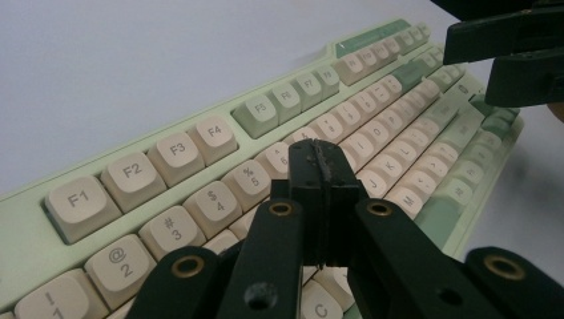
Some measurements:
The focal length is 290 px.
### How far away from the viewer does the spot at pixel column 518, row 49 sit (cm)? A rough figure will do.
17 cm

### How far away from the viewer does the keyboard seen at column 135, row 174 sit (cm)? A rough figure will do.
11 cm

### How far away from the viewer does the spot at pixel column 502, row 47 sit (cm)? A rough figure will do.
17 cm

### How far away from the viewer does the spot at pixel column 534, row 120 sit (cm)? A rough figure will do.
31 cm

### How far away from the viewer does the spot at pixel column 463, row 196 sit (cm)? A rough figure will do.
16 cm

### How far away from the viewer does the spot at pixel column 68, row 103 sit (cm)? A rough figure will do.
16 cm

